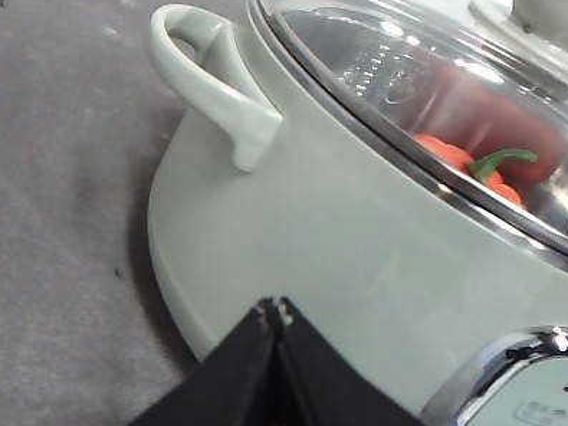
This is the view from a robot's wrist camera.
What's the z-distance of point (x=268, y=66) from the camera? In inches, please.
I'd say 8.6 in.
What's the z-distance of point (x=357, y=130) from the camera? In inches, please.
I'd say 7.7 in.
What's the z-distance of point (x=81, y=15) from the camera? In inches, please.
I'd say 19.1 in.
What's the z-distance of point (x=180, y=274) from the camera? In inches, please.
I'd say 10.0 in.
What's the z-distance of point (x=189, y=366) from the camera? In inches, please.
I'd say 10.7 in.
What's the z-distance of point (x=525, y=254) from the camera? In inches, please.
I'd say 7.1 in.
